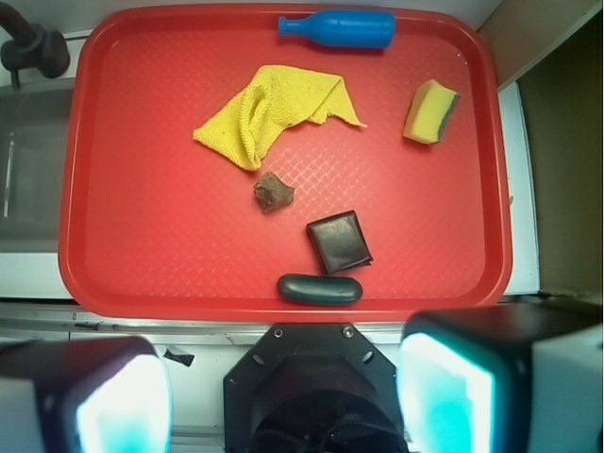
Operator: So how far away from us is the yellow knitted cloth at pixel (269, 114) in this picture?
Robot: 294 millimeters
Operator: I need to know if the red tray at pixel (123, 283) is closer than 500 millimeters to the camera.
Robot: Yes
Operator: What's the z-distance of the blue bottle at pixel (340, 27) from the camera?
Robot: 287 millimeters
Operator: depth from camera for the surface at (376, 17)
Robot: 286 millimeters
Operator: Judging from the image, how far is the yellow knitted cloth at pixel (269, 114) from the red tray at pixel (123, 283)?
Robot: 210 millimeters
